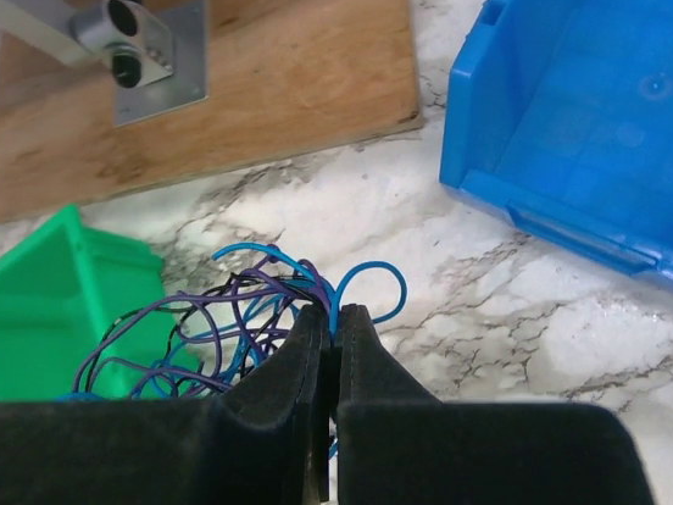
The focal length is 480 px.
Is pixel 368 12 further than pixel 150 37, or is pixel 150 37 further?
pixel 150 37

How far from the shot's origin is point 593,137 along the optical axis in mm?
280

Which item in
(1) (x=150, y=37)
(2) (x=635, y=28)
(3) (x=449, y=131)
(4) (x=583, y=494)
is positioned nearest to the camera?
(4) (x=583, y=494)

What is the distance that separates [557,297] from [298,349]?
22.2cm

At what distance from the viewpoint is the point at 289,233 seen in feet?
1.166

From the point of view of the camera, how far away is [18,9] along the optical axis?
0.331 meters

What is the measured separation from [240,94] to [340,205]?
0.411 ft

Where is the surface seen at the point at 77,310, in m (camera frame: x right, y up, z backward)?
(-0.223, -0.050, -0.420)

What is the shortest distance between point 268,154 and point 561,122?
0.203 meters

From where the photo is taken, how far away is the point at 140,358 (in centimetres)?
31.7

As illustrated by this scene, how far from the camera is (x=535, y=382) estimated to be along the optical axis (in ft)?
0.896

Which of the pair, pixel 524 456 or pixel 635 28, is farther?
pixel 635 28

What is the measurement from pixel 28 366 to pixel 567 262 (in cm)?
38.6

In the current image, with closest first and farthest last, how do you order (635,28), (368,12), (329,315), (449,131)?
1. (329,315)
2. (449,131)
3. (635,28)
4. (368,12)

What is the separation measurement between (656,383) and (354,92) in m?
0.262

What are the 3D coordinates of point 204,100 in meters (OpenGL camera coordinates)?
(-0.107, 0.123, -0.392)

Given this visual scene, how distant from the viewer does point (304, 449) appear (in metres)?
0.062

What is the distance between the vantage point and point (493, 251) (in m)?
0.296

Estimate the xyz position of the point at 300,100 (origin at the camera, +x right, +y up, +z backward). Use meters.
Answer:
(-0.026, 0.113, -0.357)

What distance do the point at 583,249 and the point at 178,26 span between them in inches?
14.51

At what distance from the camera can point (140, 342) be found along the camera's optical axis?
0.326m

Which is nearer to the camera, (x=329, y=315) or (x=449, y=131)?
(x=329, y=315)

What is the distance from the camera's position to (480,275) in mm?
296
